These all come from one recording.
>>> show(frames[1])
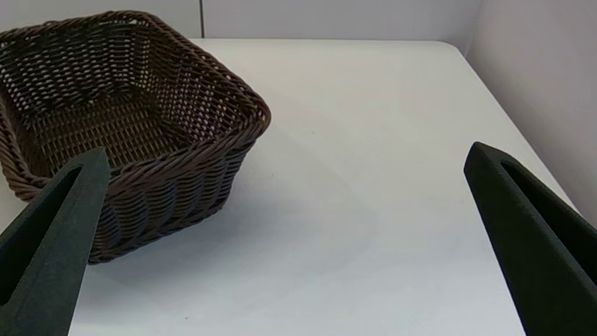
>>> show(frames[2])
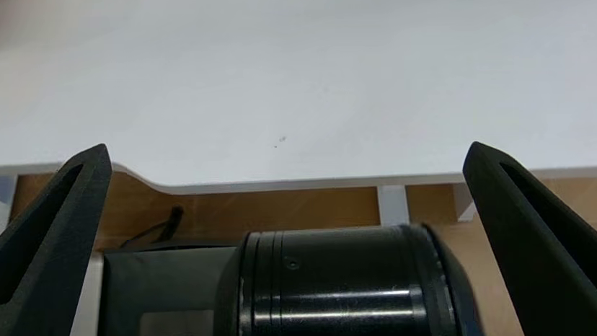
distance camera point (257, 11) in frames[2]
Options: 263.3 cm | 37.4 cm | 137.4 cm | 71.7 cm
37.4 cm

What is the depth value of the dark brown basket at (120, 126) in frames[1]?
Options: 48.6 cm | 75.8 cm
48.6 cm

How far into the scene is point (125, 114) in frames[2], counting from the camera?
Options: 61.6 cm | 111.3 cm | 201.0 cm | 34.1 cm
34.1 cm

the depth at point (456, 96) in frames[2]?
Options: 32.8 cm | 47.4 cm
32.8 cm

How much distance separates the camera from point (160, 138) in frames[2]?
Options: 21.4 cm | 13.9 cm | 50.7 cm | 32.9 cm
32.9 cm

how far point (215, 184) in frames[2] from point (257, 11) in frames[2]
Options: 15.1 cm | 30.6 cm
15.1 cm

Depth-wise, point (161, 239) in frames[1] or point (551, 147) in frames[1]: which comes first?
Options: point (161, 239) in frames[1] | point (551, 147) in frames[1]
point (161, 239) in frames[1]

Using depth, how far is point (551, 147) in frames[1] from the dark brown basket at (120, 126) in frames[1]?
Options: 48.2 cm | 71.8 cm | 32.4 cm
48.2 cm

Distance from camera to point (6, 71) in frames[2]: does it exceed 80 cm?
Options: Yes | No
No

